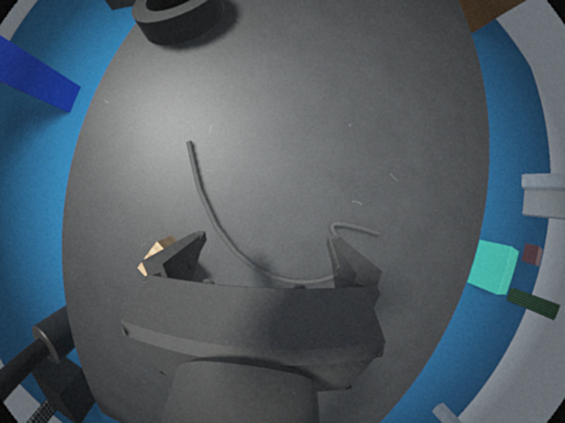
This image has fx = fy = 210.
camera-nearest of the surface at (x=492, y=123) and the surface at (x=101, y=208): the surface at (x=101, y=208)
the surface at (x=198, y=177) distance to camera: 19.0 cm
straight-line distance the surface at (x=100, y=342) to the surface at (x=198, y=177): 30.2 cm
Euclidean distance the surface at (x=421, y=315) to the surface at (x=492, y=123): 195.6 cm
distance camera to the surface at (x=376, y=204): 22.1 cm
